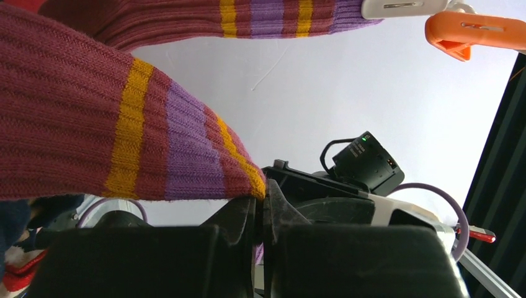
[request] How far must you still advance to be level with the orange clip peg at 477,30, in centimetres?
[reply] 5.3
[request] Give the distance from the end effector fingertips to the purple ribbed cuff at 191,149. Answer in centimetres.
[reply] 4.4
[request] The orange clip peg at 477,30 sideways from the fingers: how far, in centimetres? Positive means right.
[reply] +11.4
